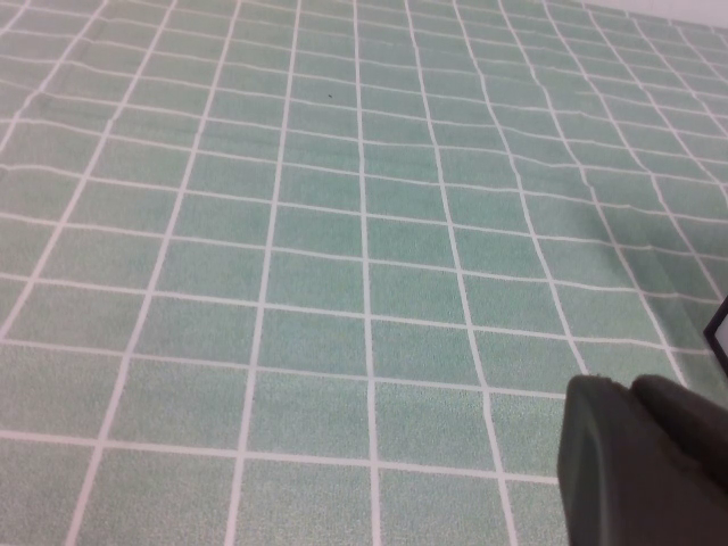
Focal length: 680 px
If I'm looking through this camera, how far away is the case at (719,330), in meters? 0.325 m or so.
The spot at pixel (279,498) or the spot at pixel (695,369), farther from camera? The spot at pixel (695,369) is more distant.
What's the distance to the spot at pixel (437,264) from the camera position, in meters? It's about 0.342 m away.
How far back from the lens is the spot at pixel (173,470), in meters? Around 0.234 m.
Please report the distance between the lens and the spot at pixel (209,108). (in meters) Maybe 0.423 m.
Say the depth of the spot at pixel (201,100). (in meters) Roughly 0.429 m from the viewpoint.
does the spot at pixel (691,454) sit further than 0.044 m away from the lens Yep.
